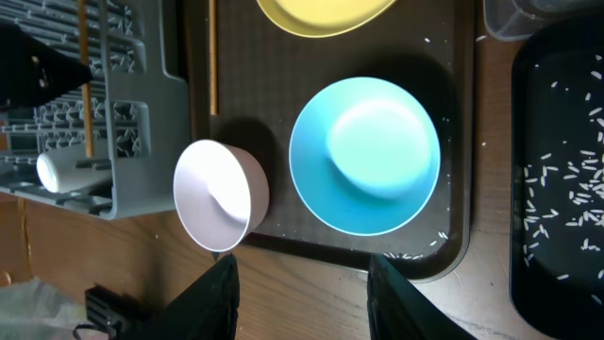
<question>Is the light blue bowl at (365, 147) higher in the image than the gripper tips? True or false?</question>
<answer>True.</answer>
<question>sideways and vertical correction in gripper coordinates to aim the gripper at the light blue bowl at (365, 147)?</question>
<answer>Right by 57 millimeters, down by 24 millimeters.</answer>
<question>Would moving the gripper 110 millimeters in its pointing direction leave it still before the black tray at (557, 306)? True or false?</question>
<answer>False.</answer>
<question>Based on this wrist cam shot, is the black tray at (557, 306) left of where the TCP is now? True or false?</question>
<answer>False.</answer>
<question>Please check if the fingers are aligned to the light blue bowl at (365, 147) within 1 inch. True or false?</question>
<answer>False.</answer>
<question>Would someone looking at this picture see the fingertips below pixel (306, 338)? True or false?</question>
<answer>False.</answer>
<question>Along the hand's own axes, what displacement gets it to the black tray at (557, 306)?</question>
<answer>Right by 177 millimeters, down by 101 millimeters, forward by 80 millimeters.</answer>
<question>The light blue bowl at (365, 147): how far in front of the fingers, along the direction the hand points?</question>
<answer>180 millimeters.</answer>
